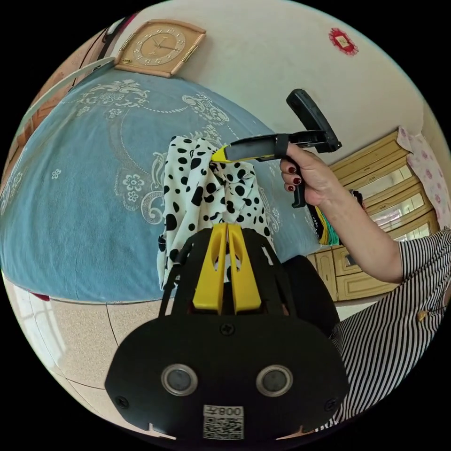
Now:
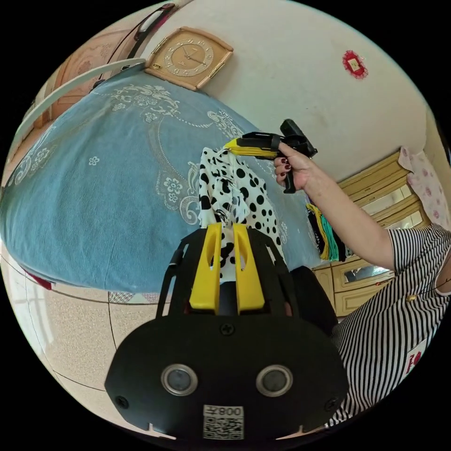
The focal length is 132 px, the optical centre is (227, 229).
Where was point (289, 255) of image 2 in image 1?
[282, 245]
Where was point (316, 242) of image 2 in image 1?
[314, 226]
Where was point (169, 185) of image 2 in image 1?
[129, 183]
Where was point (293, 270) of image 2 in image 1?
[287, 261]
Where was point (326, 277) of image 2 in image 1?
[327, 260]
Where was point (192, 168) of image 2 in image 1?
[157, 159]
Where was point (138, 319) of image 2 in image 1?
[136, 317]
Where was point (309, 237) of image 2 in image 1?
[306, 222]
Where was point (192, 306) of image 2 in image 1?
on the gripper
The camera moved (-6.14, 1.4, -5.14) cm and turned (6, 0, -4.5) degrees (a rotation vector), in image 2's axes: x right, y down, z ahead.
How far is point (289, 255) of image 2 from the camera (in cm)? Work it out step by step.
Same point in image 1: (282, 245)
Lens distortion: too large to triangulate
Depth ≈ 51.8 cm
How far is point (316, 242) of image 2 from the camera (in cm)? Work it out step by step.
Same point in image 1: (314, 226)
Lens distortion: too large to triangulate
Depth ≈ 85.3 cm
